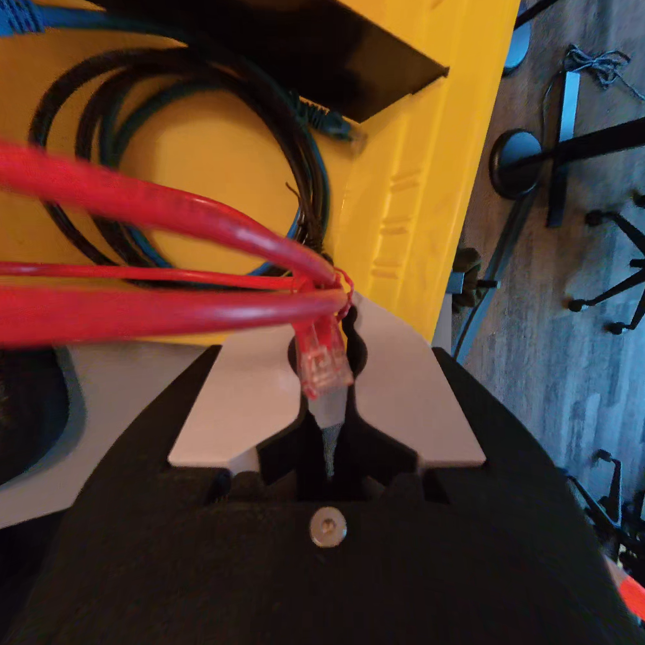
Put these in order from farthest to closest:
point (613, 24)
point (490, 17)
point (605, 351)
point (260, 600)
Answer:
point (605, 351), point (613, 24), point (490, 17), point (260, 600)

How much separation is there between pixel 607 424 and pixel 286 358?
2448 mm

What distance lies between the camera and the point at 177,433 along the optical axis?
0.07m

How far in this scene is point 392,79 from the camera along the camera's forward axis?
152 mm

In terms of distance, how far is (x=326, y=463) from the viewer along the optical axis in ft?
0.82

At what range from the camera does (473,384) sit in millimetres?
82

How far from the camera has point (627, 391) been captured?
179.2 cm

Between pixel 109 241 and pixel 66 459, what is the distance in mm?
134

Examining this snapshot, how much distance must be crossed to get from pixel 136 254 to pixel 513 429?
0.601 ft

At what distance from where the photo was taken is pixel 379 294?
16.8 cm

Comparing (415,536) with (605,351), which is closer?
(415,536)

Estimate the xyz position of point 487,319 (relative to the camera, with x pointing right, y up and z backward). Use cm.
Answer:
(68.9, 1.7, -126.9)

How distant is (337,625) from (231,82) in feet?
0.69

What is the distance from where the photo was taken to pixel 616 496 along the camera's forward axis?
1.78 meters

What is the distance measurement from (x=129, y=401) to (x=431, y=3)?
11.03 inches

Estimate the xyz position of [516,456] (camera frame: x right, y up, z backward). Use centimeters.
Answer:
(4.1, -2.8, -6.5)

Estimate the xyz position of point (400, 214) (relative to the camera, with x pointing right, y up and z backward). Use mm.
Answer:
(41, 57, -159)

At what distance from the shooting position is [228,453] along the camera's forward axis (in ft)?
0.22

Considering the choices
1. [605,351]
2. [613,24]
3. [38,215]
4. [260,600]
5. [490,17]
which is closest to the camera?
[260,600]

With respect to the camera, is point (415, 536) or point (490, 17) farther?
point (490, 17)

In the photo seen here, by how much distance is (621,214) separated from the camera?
1292mm

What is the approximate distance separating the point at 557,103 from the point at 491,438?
1652mm

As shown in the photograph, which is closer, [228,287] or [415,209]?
[415,209]
